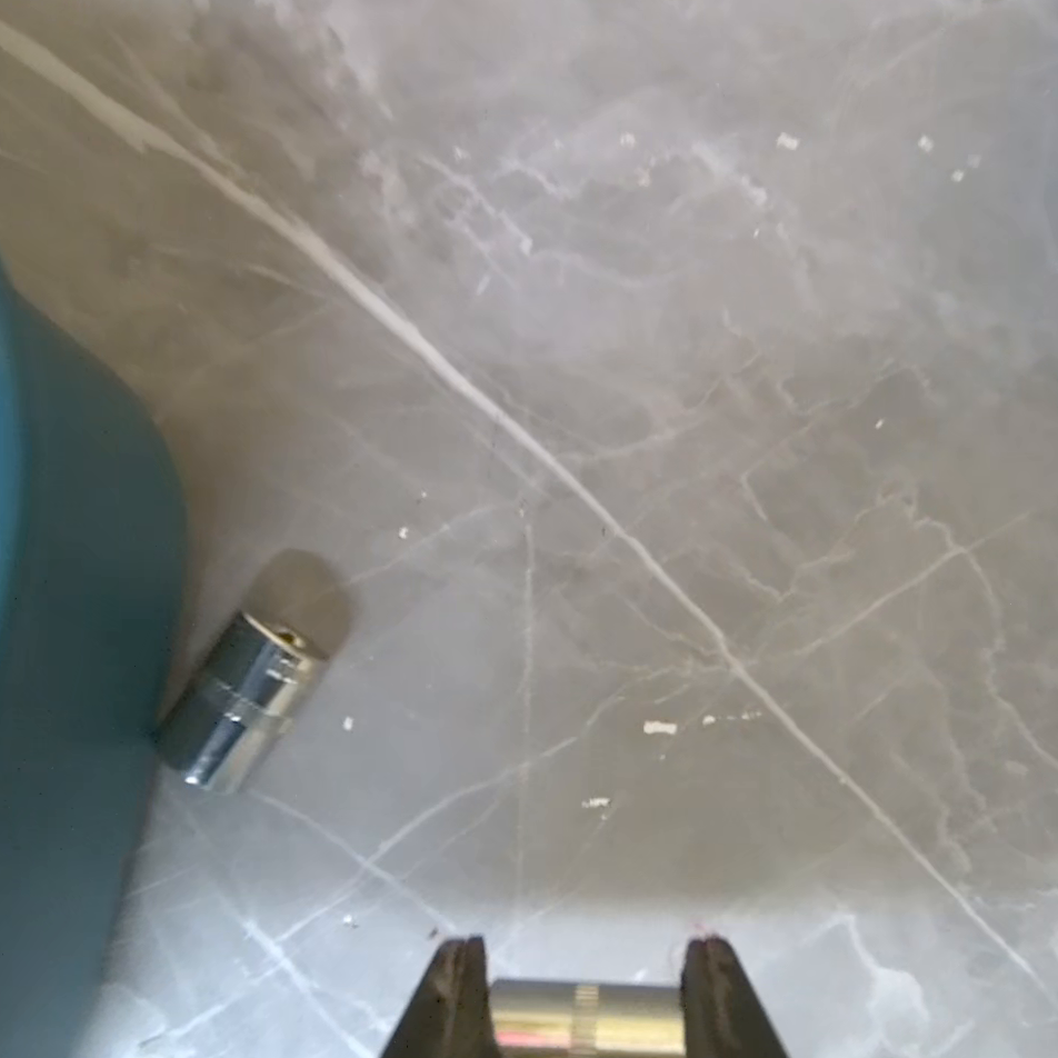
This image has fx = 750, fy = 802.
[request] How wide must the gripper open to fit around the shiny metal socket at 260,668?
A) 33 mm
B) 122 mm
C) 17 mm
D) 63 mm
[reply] C
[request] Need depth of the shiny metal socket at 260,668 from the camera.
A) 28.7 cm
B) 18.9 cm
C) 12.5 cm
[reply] C
